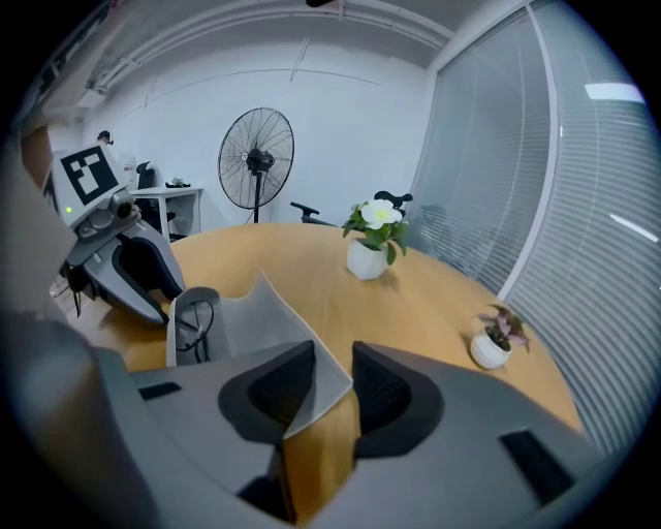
Which of the two, pixel (210, 255) or pixel (356, 174), is further from the camera? -> Pixel (356, 174).
Please report the distance between the lens and the lid at (262, 325). [feet] -> Approximately 0.5 ft.
For pixel (385, 150) and pixel (397, 286), whose distance to the camera is larger? -> Pixel (385, 150) is deeper.
So how far away from us is pixel (320, 169) in this picture, in feet? -> Depth: 4.4 ft.
Distance of pixel (210, 187) from the lens, in feet? -> It's 4.6 ft away.
